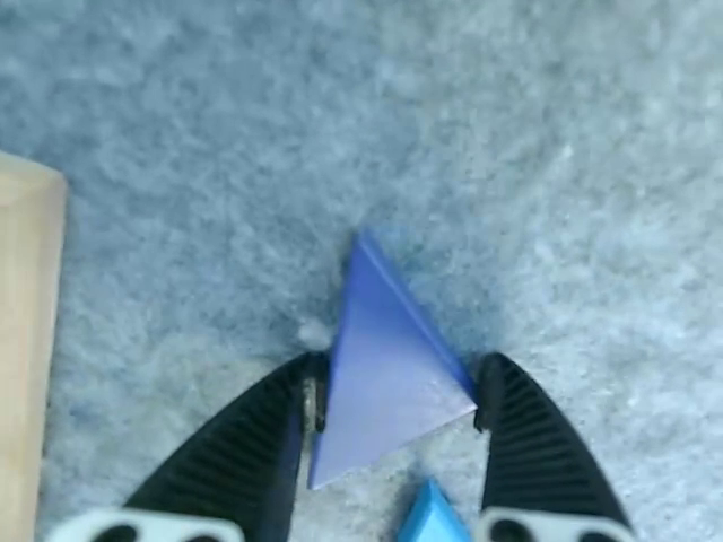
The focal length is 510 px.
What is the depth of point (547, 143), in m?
0.10
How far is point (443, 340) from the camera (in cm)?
10.9
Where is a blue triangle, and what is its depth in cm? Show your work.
Location: (385, 360)
Edge pixels: (331, 358), (472, 384)
Size in the image = √((472 - 331)² + (384 - 358)²) = 143 px
Real size ≈ 3.1 cm
Depth = focal length · real size / size in the image = 510 · 3.1 / 143 = 11.1 cm
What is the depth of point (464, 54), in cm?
8.9
